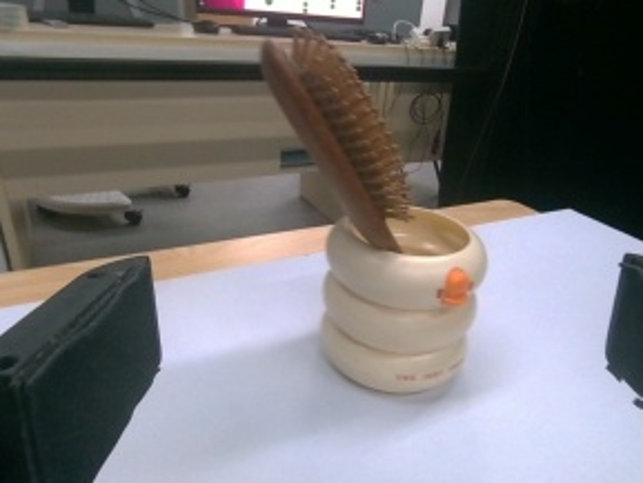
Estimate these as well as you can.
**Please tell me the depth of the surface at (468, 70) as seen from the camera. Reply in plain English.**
It's roughly 1.35 m from the lens.

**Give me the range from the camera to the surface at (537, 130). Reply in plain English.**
1.47 m.

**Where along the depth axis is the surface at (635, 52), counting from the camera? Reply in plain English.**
I'd estimate 1.25 m.

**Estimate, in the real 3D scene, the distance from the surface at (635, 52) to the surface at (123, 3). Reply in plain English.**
Around 1.69 m.

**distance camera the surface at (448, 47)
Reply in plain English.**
It's about 1.63 m away.

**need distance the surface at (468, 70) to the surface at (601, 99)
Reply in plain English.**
0.40 m

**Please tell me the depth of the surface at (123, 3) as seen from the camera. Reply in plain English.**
Estimated at 1.78 m.

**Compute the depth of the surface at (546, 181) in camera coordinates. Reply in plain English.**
The depth is 1.56 m.

